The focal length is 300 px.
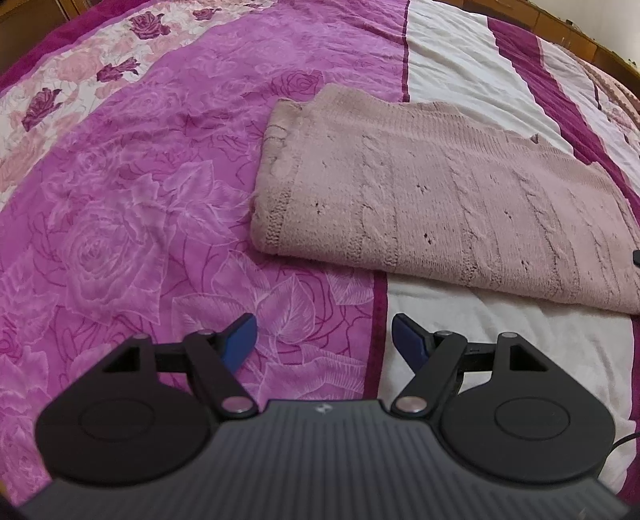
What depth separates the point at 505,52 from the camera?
59.6 cm

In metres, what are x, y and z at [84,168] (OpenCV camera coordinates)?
(-0.249, -0.080, 0.226)

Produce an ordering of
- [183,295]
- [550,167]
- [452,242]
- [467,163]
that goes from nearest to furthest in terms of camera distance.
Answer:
[183,295] < [452,242] < [467,163] < [550,167]

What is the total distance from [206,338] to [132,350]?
1.07 inches

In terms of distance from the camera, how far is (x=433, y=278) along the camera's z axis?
180 millimetres

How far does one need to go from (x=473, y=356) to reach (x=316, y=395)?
0.092 metres

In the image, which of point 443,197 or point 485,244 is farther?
point 443,197

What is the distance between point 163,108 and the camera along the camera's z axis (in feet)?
0.949

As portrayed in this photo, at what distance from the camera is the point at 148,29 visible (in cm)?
46.4

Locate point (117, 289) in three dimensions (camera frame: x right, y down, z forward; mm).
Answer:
(-136, 29, 160)

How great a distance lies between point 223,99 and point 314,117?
117 mm

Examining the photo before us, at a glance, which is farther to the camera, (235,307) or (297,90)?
(297,90)

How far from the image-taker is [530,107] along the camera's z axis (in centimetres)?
39.0

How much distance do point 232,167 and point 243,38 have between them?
392 millimetres

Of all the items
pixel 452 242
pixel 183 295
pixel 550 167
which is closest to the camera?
pixel 183 295

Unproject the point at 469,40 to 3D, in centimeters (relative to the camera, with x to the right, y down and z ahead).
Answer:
(37.8, -53.5, 56.9)

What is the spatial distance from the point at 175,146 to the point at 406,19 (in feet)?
2.333

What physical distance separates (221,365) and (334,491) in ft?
0.162

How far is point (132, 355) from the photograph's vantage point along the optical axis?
3.04 inches

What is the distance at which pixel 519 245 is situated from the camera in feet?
0.622

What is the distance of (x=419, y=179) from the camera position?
0.227 meters

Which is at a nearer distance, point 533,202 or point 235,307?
point 235,307

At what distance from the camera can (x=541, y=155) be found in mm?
297
